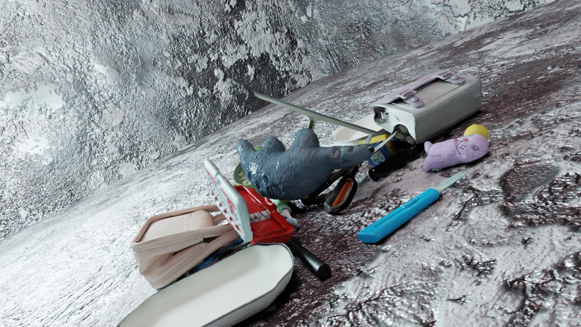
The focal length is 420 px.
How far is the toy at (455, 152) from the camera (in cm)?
70.4
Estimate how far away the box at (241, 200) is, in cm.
72.6
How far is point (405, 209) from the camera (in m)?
0.599
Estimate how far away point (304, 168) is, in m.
0.767
